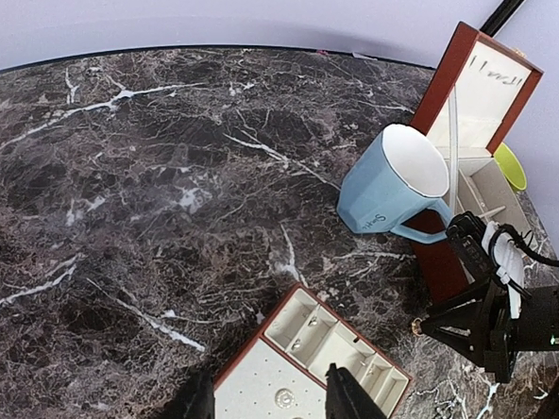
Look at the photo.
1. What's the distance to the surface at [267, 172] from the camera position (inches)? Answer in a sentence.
The camera sees the surface at [267, 172] at a depth of 13.9 in.
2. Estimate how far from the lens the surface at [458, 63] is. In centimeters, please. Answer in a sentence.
From where the picture was taken, the surface at [458, 63] is about 27.4 cm away.
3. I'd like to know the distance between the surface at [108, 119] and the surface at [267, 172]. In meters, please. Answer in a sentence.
In the real scene, the surface at [108, 119] and the surface at [267, 172] are separated by 0.190 m, point to point.
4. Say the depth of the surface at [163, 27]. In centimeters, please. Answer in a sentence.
The z-distance from the camera to the surface at [163, 27] is 39.2 cm.
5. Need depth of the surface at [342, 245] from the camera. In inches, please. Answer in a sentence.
Along the camera's viewing axis, the surface at [342, 245] is 13.5 in out.
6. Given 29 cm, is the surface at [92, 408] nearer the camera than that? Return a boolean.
true
